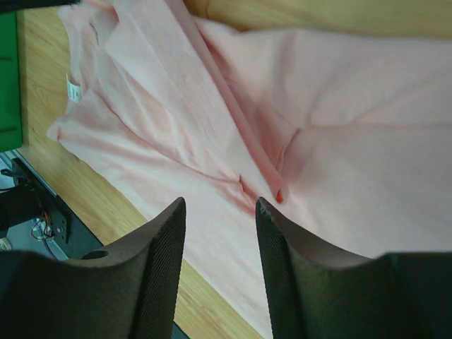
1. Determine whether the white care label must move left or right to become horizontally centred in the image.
right
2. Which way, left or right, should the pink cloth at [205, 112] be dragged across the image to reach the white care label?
left
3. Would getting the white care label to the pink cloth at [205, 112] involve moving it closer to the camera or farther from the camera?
closer
